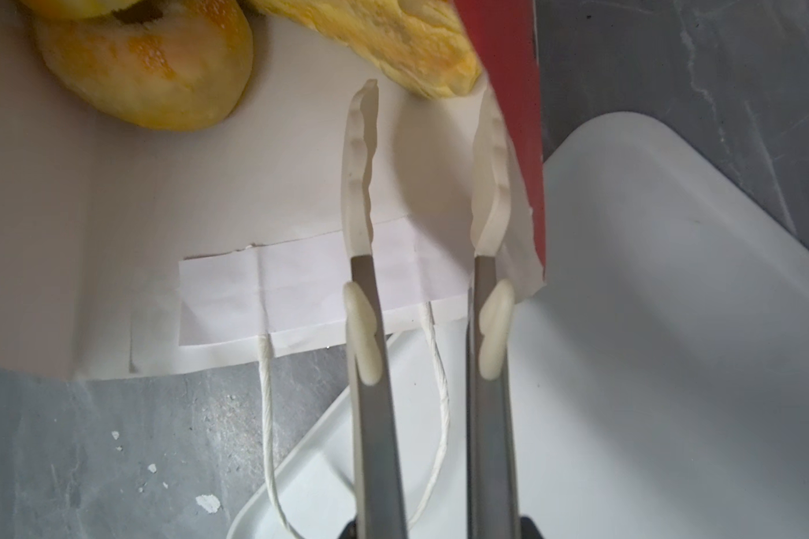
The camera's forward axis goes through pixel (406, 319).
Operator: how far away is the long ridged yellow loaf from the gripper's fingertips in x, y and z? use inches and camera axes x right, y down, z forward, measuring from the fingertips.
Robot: (-1.1, -6.5, 2.7)
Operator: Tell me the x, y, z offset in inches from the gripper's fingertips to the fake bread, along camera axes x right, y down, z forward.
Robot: (-4.8, -5.9, 2.7)
